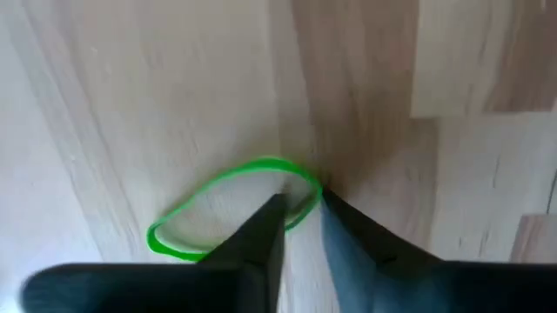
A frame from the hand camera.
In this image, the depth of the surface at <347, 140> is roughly 0.096 m.
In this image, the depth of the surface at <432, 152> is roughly 0.095 m.
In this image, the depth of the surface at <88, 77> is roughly 0.094 m.
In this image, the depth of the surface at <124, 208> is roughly 0.116 m.
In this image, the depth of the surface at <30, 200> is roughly 0.118 m.
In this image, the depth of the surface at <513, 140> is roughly 0.091 m.
